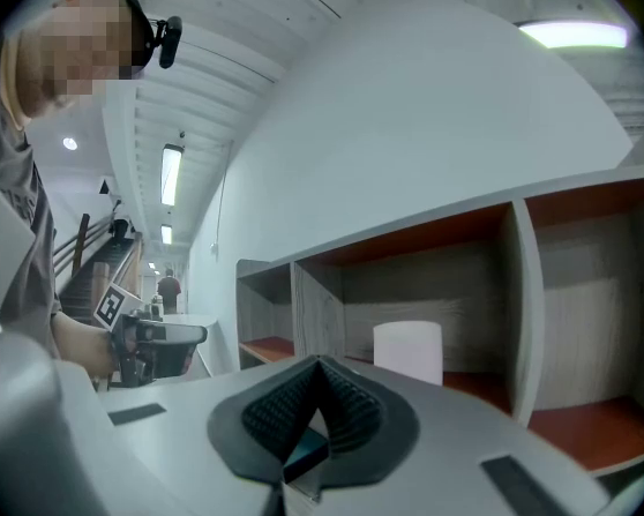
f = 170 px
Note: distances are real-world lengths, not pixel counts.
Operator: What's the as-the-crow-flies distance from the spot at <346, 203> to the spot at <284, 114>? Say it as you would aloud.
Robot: Seventy-six centimetres
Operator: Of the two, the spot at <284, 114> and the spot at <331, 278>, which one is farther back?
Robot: The spot at <284, 114>
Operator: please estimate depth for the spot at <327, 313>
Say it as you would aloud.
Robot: Thirty-four centimetres
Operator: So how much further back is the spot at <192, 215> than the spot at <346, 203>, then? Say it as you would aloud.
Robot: Two hundred fifty-six centimetres
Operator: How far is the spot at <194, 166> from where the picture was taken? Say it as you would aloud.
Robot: One hundred eighty-five centimetres
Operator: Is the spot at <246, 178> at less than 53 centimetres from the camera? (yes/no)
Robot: No
